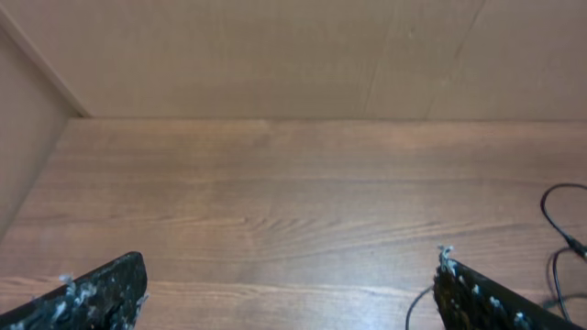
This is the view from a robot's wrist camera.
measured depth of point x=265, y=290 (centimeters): 51.4
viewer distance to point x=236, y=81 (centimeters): 63.0
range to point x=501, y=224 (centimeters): 56.6
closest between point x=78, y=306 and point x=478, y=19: point x=78, y=306
